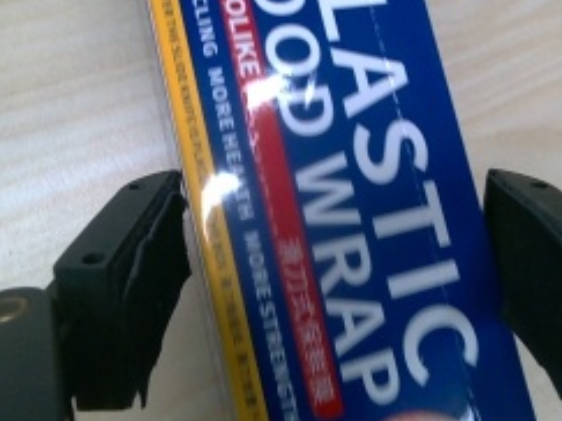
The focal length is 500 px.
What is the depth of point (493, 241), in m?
0.092
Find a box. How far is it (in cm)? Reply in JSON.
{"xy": [371, 359], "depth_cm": 8.3}
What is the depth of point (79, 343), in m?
0.070
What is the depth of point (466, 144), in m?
0.152
